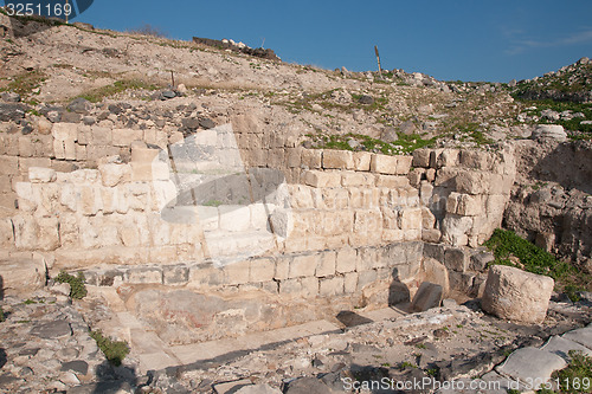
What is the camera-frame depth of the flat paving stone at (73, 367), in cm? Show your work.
Opposite edges: (61, 363), (88, 369)
True size parallel to the image plane ≈ 23.5 cm
Size in the image = √((88 − 61)² + (369 − 363)²) = 28 px
Focal length ≈ 380 px
Depth = focal length × true size / size in the image = 380 × 23.5 / 28 = 318.9 cm
